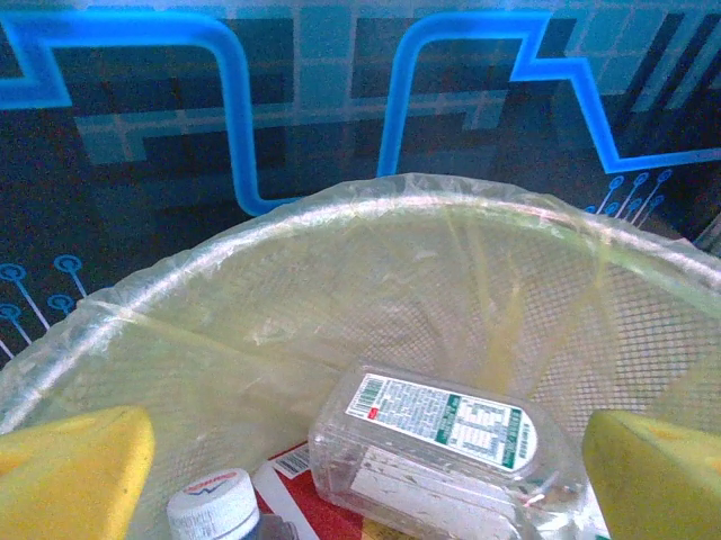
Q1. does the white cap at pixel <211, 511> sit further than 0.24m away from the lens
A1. No.

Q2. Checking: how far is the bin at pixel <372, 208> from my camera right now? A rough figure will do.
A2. 0.16m.

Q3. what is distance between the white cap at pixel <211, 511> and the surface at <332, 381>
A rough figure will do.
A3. 0.07m.

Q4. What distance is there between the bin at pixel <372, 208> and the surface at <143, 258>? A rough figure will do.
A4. 0.26m.

